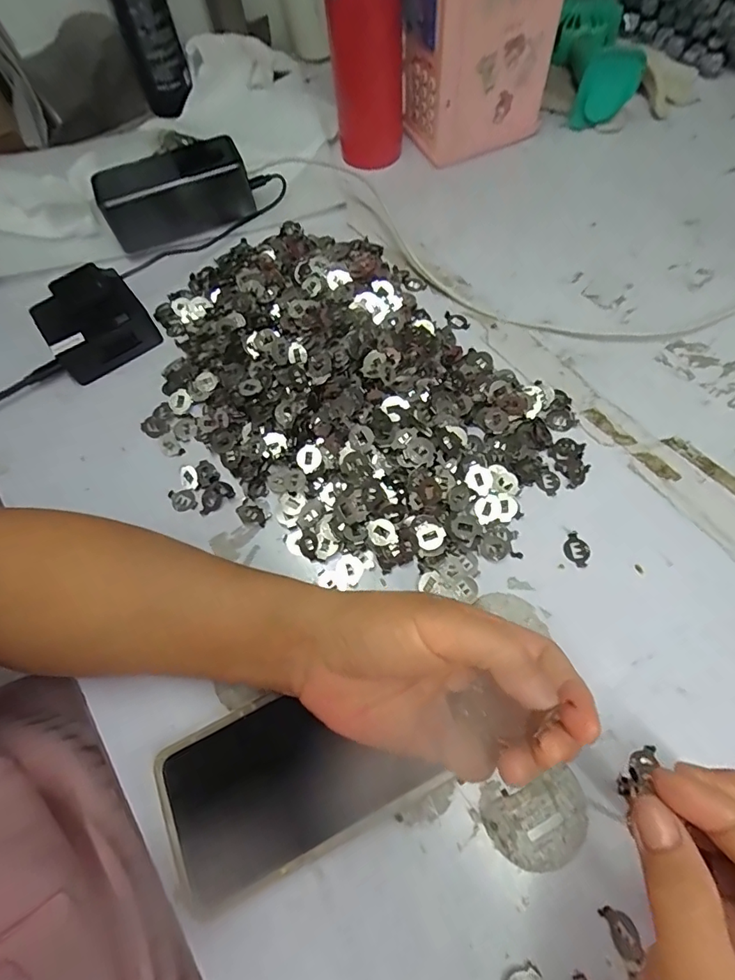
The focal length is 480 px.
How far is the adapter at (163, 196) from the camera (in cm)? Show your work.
Opposite edges: (103, 217), (246, 172)
Actual size ≈ 13.6 cm
Size in pixels = √((246 − 103)² + (217 − 172)²) = 150 px
Depth = focal length × actual size / size in pixels = 480 × 13.6 / 150 = 43.5 cm
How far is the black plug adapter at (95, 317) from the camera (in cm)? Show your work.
Opposite edges: (66, 274), (121, 366)
Actual size ≈ 8.8 cm
Size in pixels = √((121 − 66)² + (366 − 274)²) = 107 px
Depth = focal length × actual size / size in pixels = 480 × 8.8 / 107 = 39.5 cm
